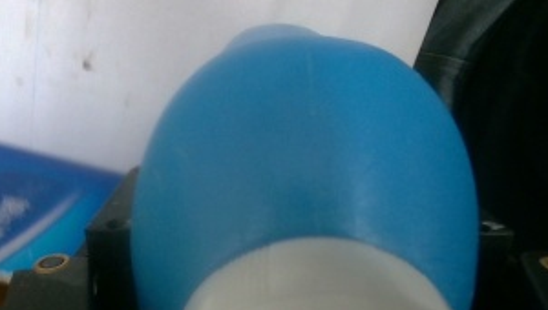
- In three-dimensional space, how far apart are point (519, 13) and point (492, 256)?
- 40.6 cm.
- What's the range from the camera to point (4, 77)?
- 30.5 cm.
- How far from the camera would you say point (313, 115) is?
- 7.1 cm.
